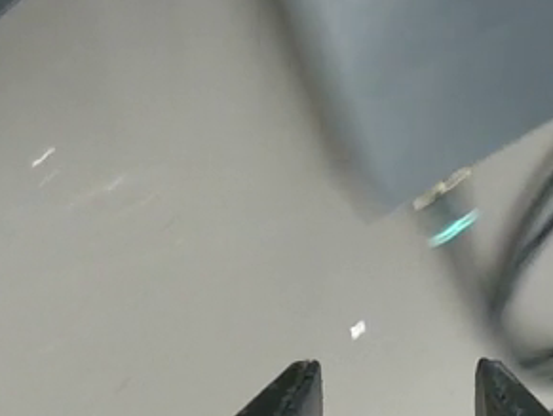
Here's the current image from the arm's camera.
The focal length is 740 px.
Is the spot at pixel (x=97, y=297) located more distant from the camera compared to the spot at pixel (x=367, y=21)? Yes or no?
Yes.
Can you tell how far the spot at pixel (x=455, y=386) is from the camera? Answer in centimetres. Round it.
About 35 cm.
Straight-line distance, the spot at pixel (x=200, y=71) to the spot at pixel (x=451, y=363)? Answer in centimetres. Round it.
About 19 cm.
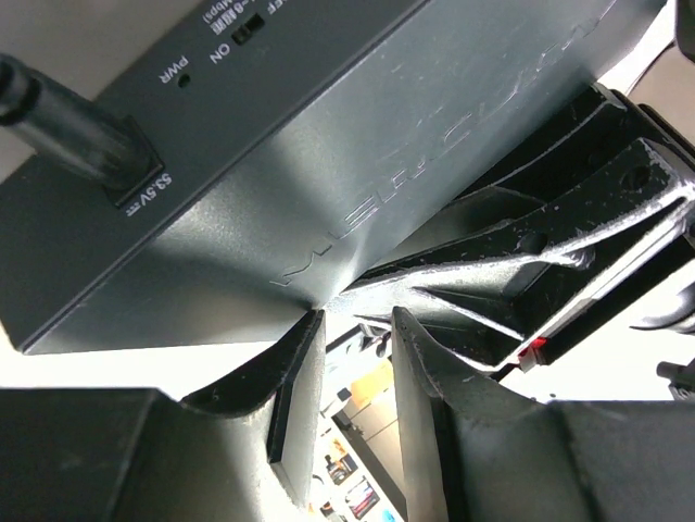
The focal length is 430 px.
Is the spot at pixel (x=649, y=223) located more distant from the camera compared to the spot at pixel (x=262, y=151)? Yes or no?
Yes.
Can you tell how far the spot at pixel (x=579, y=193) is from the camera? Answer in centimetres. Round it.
About 14 cm.
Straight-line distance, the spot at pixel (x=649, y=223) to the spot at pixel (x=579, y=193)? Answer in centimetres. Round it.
About 2 cm.
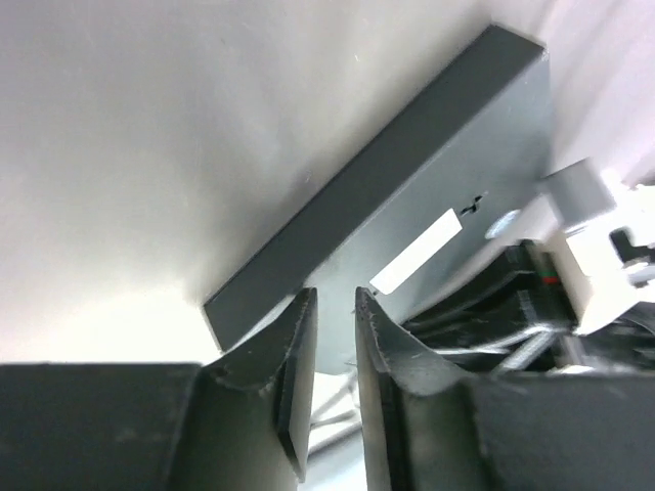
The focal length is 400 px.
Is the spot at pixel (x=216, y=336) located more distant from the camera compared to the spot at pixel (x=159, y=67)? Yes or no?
Yes.
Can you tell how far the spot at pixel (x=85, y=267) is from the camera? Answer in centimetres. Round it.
About 12 cm.
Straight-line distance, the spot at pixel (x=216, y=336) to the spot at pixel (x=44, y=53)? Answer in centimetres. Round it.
About 11 cm.
